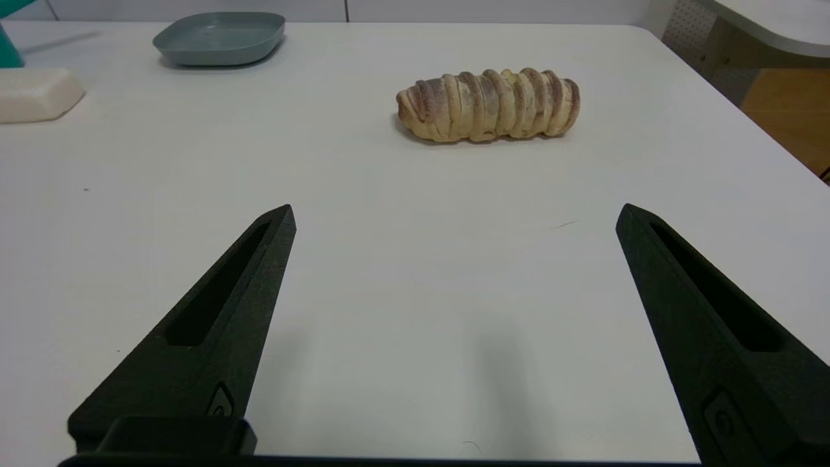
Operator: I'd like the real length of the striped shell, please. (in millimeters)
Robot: 145 mm
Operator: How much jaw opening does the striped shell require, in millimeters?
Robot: 56 mm
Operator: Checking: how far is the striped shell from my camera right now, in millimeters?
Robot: 326 mm
